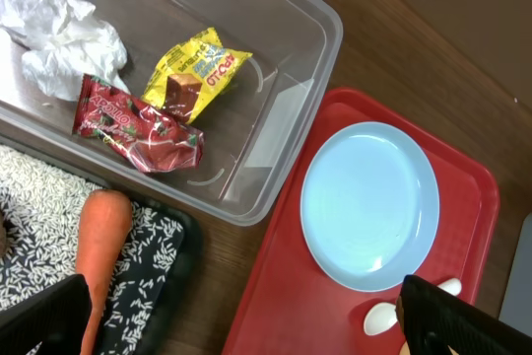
Which is nearer the gripper, the red wrapper located at x=160, y=143 or the light blue bowl located at x=369, y=193?
Answer:
the red wrapper
Which way, up or down in its own camera frame, should the end effector shift to point directly at the white spoon located at x=380, y=319?
Answer:
down
Estimate the sideways and vertical offset of the tissue located at x=74, y=43 from the gripper's line of sight. Report lengths in cm. No need to be exact.
Answer:
left: 13 centimetres / up: 6 centimetres
tool tip to the yellow wrapper located at x=197, y=68, in tool frame
Report lengths in cm. No need to be exact.
Answer:
left: 4 centimetres / up: 4 centimetres / forward: 22 centimetres
